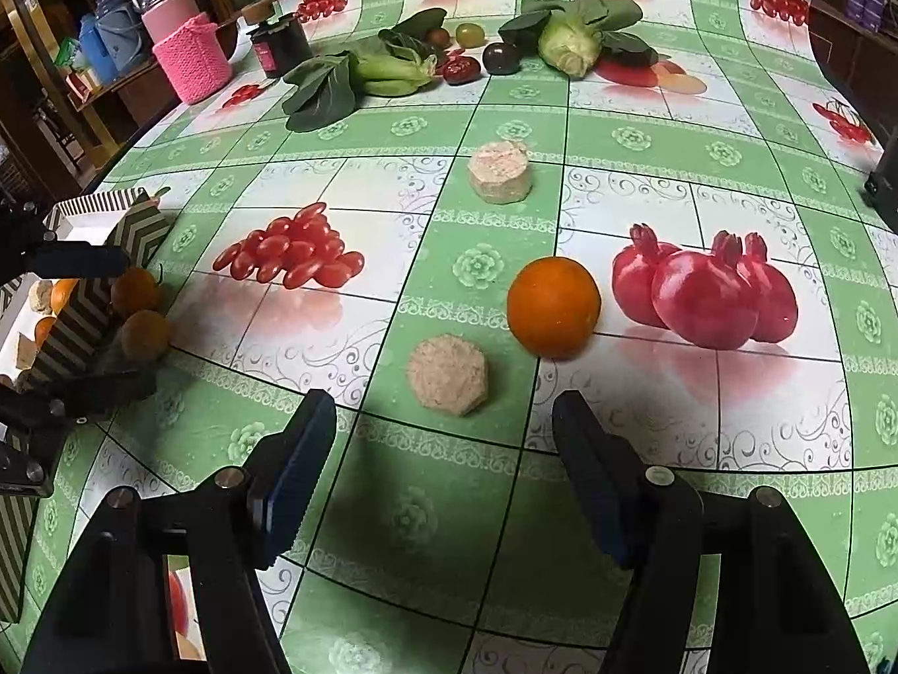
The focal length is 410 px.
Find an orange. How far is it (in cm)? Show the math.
Location: (552, 299)
Edge pixels: (534, 354), (570, 259)
Size in pixels = √((570 - 534)² + (354 - 259)²) = 102 px
Actual size ≈ 3.2 cm
Depth = focal length × actual size / size in pixels = 410 × 3.2 / 102 = 12.9 cm
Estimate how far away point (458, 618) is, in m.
0.091
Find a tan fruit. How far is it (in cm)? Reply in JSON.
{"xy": [144, 335], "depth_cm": 15.7}
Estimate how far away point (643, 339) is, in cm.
13.5
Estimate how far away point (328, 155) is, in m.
0.242
